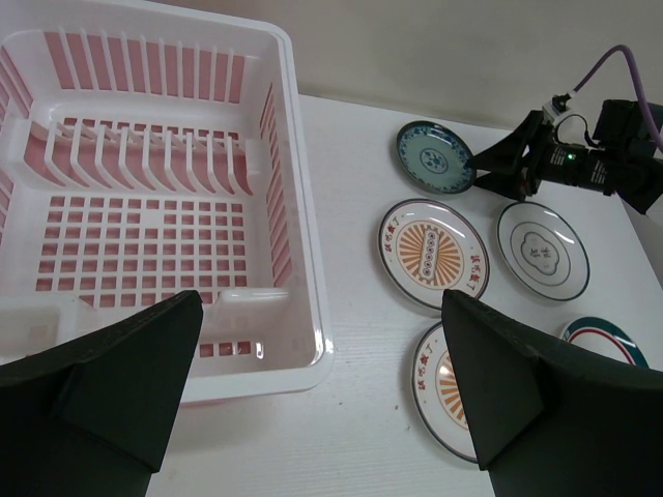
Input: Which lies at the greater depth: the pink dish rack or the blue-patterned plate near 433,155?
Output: The blue-patterned plate
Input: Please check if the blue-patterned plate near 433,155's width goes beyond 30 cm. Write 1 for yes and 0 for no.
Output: 0
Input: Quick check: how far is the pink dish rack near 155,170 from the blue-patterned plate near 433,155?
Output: ~43.9 cm
